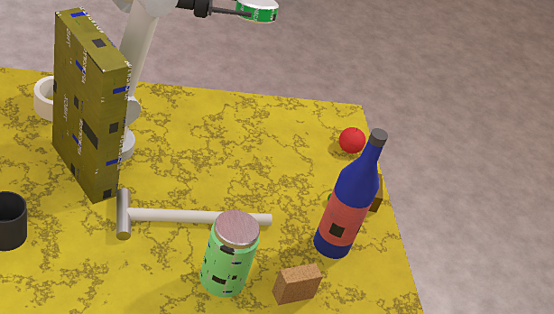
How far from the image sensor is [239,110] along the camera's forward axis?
1709mm

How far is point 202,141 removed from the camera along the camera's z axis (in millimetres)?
1604

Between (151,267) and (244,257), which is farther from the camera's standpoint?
(151,267)

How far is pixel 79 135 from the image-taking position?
4.435 ft

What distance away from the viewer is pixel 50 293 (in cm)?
123.8

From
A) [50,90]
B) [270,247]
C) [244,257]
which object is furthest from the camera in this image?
[50,90]

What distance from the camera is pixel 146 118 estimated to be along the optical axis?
5.299 feet

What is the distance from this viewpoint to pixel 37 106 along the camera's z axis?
1.531 metres

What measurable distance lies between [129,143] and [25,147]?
0.685ft

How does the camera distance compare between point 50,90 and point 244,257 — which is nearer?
point 244,257

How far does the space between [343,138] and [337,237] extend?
324 mm

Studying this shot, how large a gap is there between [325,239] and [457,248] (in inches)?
45.43

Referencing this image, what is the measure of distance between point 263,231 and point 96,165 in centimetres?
35.4

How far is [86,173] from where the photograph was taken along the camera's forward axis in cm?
138.2

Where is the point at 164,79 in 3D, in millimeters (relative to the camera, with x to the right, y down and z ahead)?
(-422, -290, 2736)

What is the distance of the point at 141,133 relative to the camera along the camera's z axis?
5.176ft

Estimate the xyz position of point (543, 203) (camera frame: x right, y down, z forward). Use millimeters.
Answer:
(978, 171, 2718)
